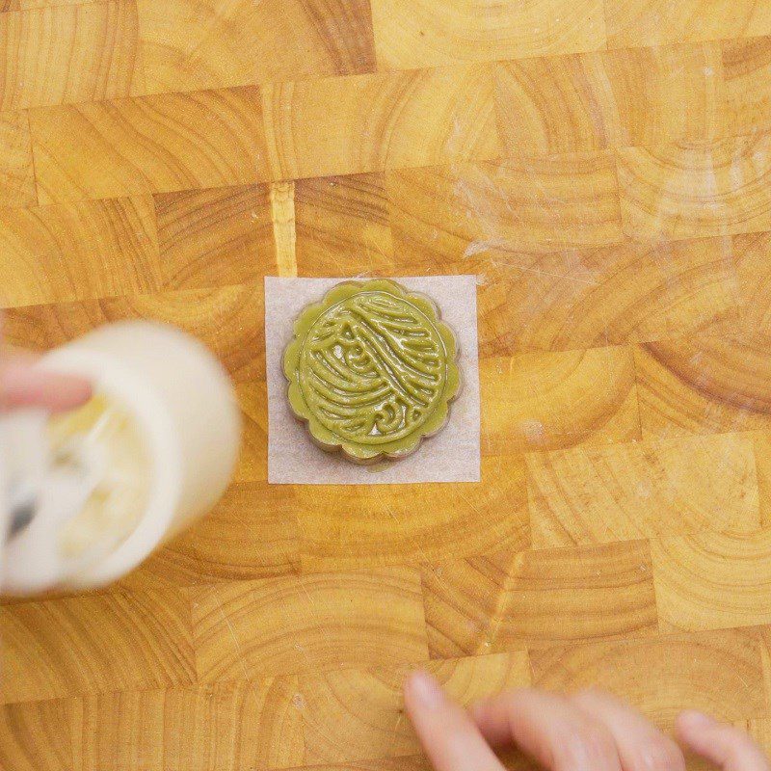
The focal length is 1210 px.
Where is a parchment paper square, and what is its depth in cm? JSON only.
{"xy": [431, 453], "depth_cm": 43.6}
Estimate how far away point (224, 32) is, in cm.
44.3
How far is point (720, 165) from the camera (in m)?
0.443
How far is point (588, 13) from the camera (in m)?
0.445
